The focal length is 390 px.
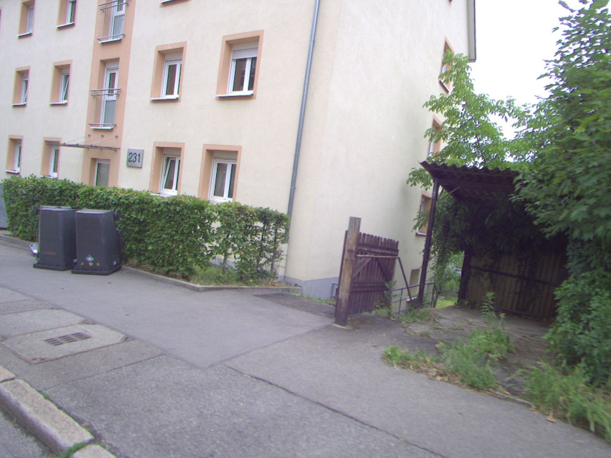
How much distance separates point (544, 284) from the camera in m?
9.54

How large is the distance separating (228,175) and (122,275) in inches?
161

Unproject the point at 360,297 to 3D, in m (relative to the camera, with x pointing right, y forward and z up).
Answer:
(0.80, 5.62, -0.96)

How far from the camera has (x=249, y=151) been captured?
31.1 feet

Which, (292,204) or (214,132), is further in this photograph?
(214,132)

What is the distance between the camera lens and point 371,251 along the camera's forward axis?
5755 mm

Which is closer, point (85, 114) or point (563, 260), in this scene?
point (563, 260)

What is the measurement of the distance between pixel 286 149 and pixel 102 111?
807cm

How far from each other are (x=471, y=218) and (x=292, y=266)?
4.38m

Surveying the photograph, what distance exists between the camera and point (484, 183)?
6.85 metres

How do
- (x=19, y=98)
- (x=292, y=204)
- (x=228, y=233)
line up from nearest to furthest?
(x=228, y=233) < (x=292, y=204) < (x=19, y=98)

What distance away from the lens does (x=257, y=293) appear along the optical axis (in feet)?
22.0

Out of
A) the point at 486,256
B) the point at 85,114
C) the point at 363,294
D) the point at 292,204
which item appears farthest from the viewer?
the point at 85,114

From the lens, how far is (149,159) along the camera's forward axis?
11.7 metres

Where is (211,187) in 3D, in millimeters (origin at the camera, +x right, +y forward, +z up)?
(-2450, 10586, 1048)

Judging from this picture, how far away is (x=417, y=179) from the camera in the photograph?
11558mm

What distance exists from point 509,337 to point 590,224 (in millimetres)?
2420

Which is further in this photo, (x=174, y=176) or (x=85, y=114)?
(x=85, y=114)

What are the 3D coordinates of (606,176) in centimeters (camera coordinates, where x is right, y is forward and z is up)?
(251, 309, 42)

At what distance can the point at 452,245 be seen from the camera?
32.1ft

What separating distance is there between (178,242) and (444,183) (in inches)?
188

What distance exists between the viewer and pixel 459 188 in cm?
712

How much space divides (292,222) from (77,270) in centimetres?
402
